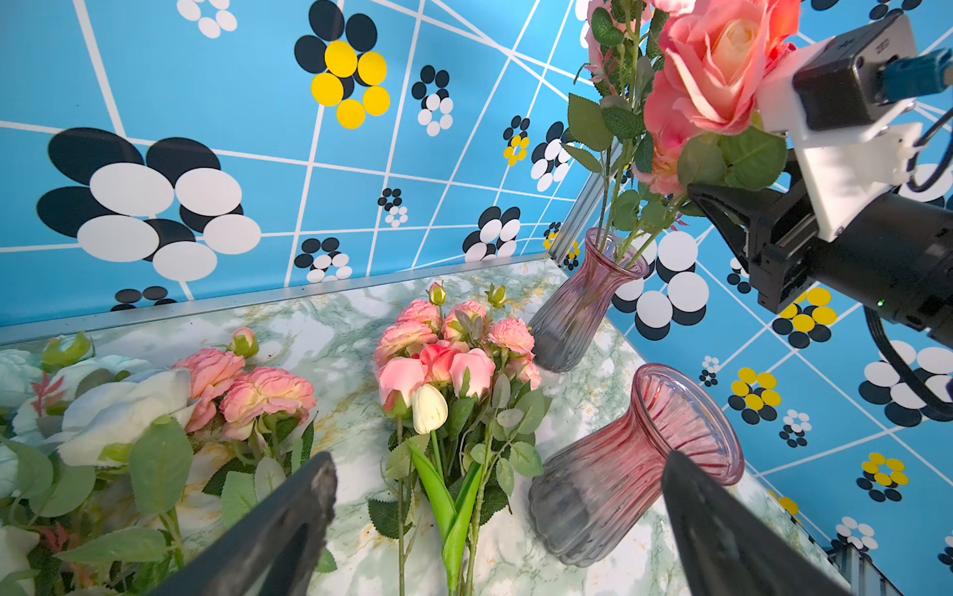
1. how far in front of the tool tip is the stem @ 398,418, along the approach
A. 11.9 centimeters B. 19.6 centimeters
B
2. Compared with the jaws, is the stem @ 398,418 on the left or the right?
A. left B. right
A
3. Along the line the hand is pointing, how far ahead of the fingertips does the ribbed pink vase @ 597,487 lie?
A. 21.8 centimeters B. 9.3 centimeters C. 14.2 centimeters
C
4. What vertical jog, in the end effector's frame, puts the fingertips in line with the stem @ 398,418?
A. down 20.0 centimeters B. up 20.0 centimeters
A
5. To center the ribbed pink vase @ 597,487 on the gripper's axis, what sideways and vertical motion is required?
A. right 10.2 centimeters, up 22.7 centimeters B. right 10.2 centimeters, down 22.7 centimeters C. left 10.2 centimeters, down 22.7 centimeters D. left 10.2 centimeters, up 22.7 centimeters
B
